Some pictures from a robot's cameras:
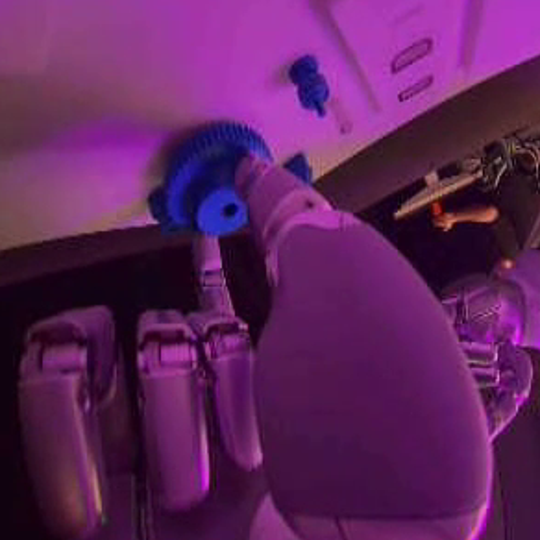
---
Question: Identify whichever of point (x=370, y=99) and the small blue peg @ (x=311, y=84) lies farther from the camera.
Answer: Point (x=370, y=99) lies farther out.

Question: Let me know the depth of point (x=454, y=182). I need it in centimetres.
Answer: I'd say 117.8 centimetres.

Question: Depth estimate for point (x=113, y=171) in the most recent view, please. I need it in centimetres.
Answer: Maybe 10.5 centimetres.

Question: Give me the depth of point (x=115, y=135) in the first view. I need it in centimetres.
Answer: The depth is 8.7 centimetres.

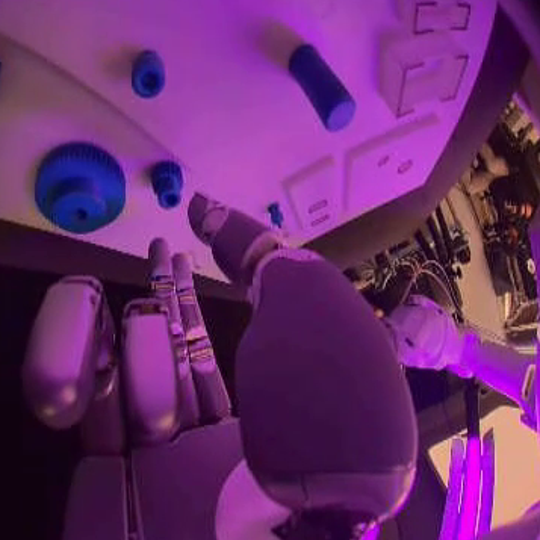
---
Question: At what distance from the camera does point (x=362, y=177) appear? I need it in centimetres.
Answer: Depth: 21.6 centimetres.

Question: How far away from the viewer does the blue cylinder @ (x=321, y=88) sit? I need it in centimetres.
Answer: I'd estimate 7.8 centimetres.

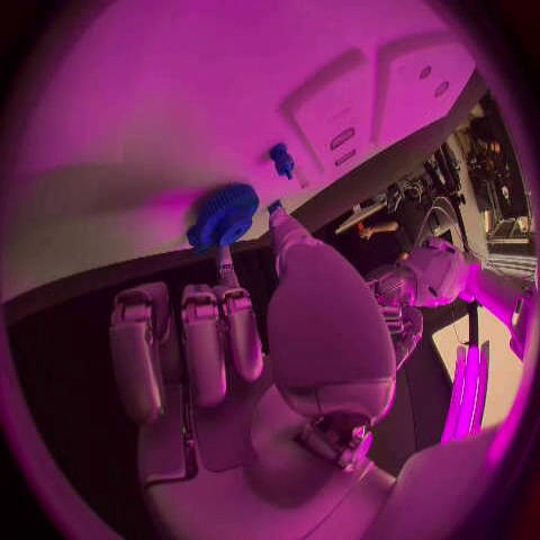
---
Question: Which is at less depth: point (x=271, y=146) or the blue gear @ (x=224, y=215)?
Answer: Point (x=271, y=146) is nearer the lens.

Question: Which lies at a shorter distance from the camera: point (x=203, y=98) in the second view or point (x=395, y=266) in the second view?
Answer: Point (x=203, y=98) in the second view is closest.

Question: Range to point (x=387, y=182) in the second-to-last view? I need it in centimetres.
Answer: Somewhere near 24.3 centimetres.

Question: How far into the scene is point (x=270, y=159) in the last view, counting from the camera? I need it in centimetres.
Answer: The camera is 10.6 centimetres from point (x=270, y=159) in the last view.

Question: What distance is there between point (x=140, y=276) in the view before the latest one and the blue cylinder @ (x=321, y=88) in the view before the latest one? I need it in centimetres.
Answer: 25.3 centimetres or so.

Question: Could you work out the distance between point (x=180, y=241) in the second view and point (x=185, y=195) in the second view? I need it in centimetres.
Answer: Estimated: 6.2 centimetres.

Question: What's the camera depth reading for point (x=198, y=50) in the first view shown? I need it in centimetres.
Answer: About 7.2 centimetres from the camera.

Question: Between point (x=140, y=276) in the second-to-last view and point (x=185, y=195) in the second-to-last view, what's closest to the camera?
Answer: That would be point (x=185, y=195) in the second-to-last view.

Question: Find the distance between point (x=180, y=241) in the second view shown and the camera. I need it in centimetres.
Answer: I'd say 20.4 centimetres.

